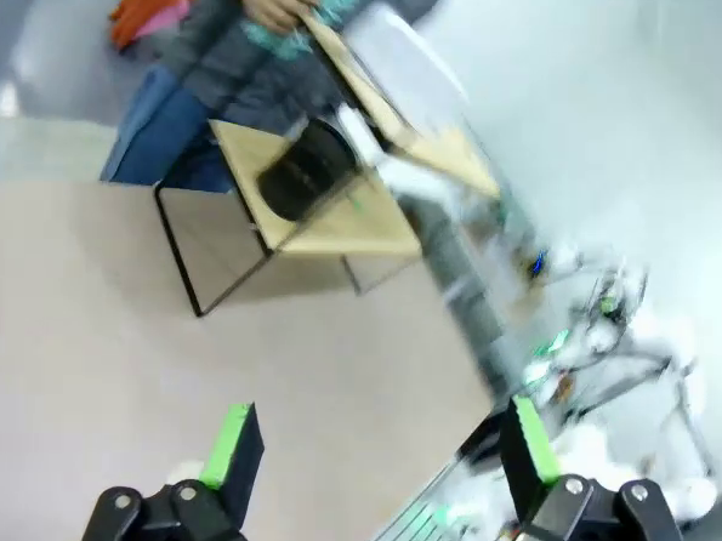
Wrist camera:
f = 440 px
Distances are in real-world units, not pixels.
A straight line from the spot at pixel (x=280, y=284) to the spot at pixel (x=267, y=204) would be 23 cm long.
A straight line from the spot at pixel (x=482, y=140) to the spot at pixel (x=12, y=223) would be 367 cm long.
A straight line from the spot at pixel (x=570, y=402) to the spot at pixel (x=511, y=55) would be 225 cm long.
Comparing how far the spot at pixel (x=267, y=204) and the spot at pixel (x=516, y=39) are from the camera, the farther is the spot at pixel (x=516, y=39).
The depth at the spot at pixel (x=280, y=284) is 71 cm.
Looking through the camera, the spot at pixel (x=511, y=55) is about 257 cm away.
Measured from the camera, the spot at pixel (x=12, y=223) is 39 cm away.
In this photo, of the spot at pixel (x=570, y=402) and the spot at pixel (x=482, y=140), the one closer to the camera is the spot at pixel (x=570, y=402).
